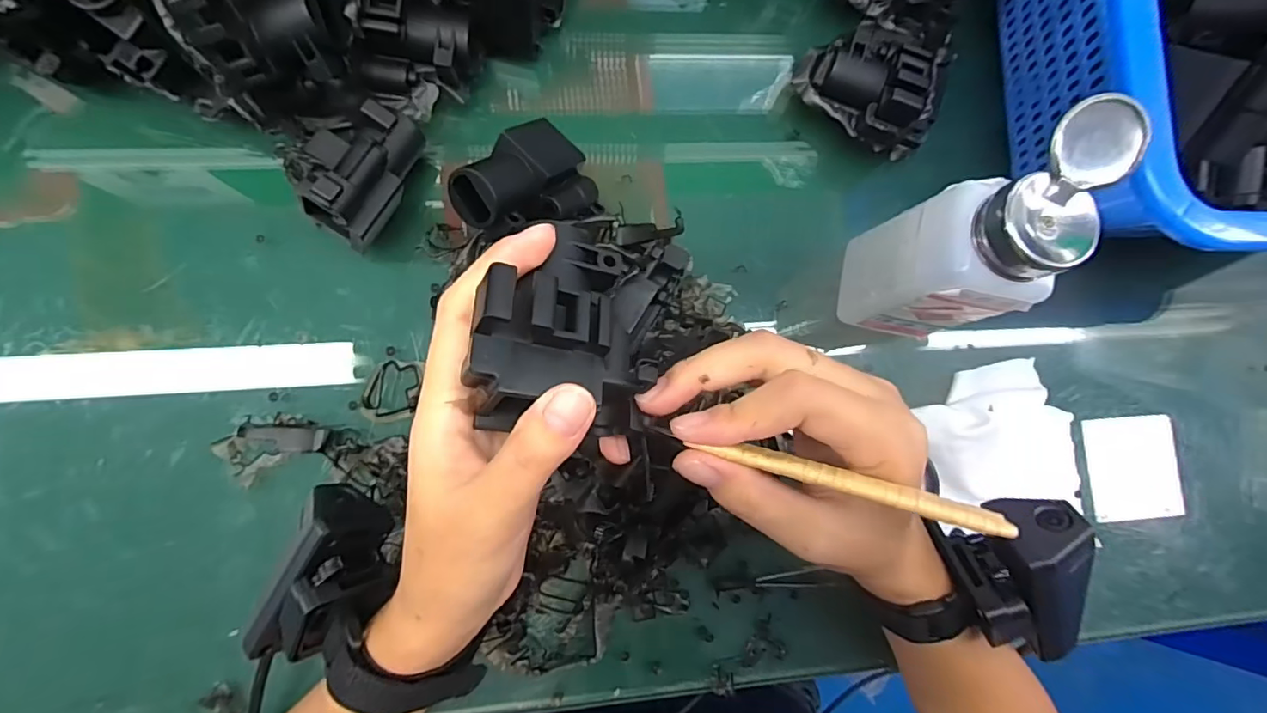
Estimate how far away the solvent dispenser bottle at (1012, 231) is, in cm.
26.0
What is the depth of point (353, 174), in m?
0.251
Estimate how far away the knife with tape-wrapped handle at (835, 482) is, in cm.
16.7
